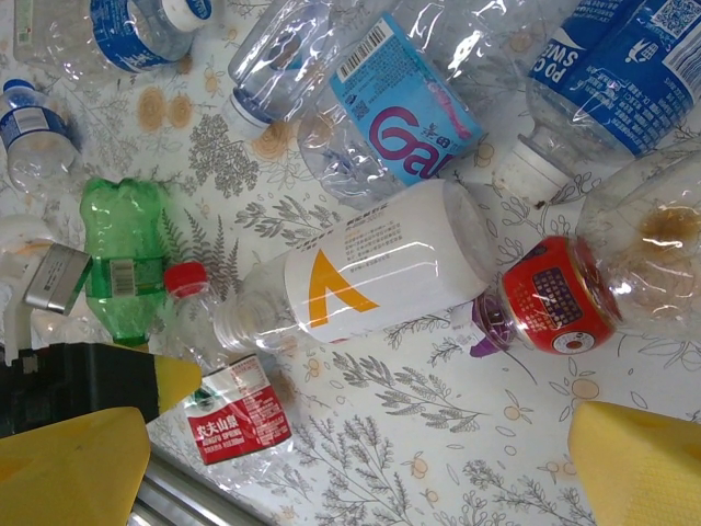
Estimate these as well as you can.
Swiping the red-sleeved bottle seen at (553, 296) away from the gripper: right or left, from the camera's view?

right

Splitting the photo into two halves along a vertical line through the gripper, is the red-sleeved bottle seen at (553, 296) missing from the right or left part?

left

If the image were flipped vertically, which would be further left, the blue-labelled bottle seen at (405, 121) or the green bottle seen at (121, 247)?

the green bottle

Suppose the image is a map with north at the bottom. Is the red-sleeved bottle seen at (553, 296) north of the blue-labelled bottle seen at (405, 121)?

yes

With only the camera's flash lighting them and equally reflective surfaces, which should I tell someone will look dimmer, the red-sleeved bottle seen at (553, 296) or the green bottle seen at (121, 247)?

the green bottle

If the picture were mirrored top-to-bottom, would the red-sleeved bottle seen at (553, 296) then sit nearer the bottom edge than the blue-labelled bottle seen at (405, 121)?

no

